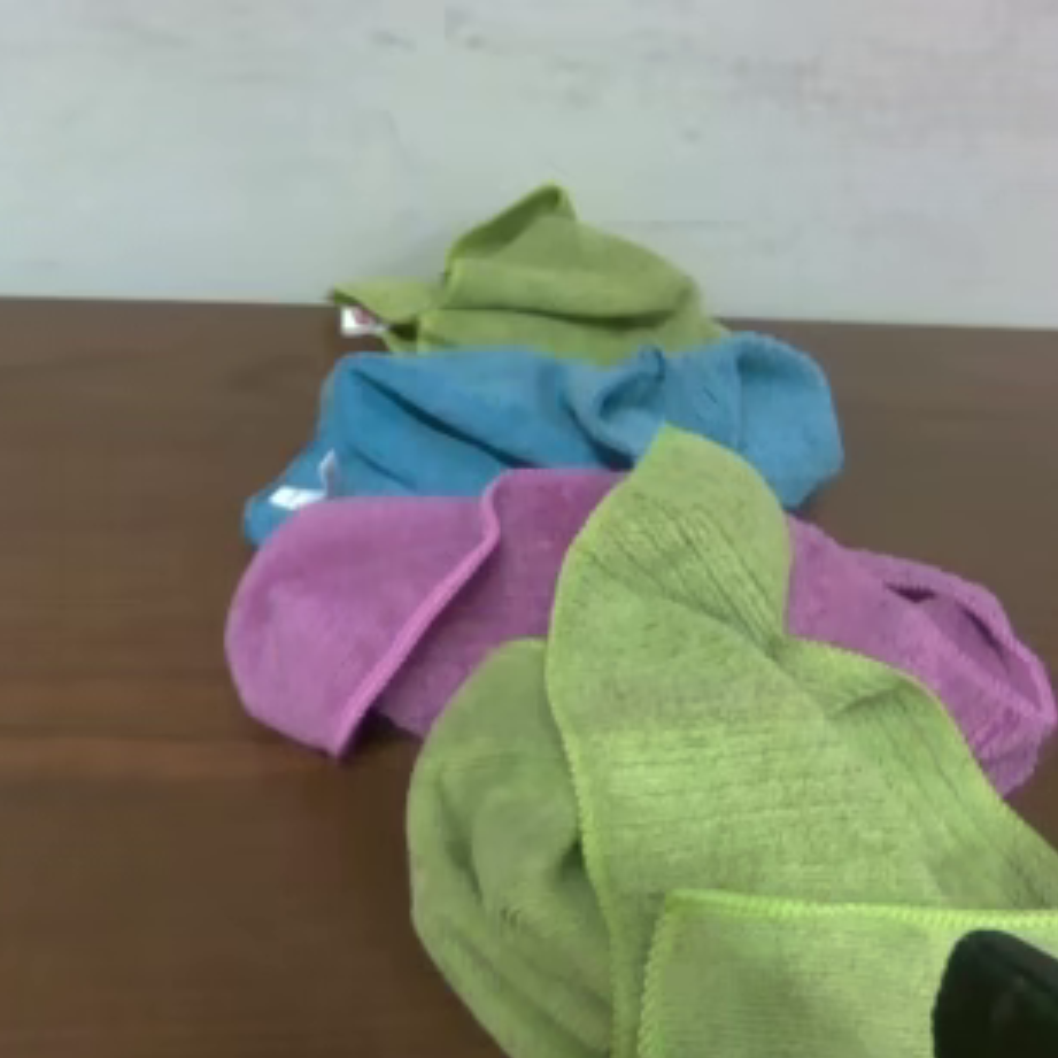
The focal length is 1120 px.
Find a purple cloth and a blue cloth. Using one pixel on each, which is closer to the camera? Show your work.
Purple cloth: at (394, 584), depth ≈ 32.1 cm
Blue cloth: at (439, 418), depth ≈ 44.1 cm
Compare the depths: 32.1 < 44.1
Answer: purple cloth
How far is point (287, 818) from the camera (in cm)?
31.7
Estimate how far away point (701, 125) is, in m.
0.56
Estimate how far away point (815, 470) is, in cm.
44.6
